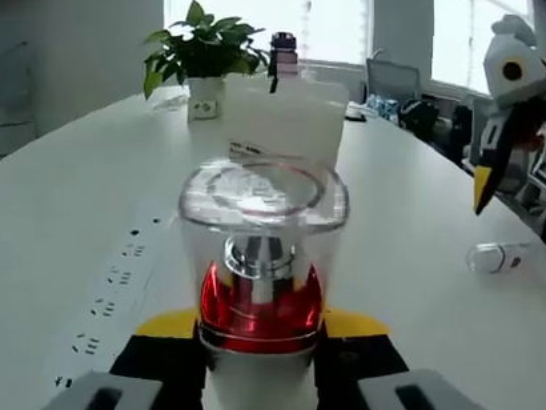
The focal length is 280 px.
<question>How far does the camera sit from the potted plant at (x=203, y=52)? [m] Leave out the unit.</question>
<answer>0.710</answer>
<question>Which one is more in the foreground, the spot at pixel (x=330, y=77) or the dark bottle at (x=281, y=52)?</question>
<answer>dark bottle at (x=281, y=52)</answer>
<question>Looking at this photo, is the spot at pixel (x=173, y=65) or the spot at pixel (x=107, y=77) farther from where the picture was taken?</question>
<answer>spot at pixel (x=107, y=77)</answer>
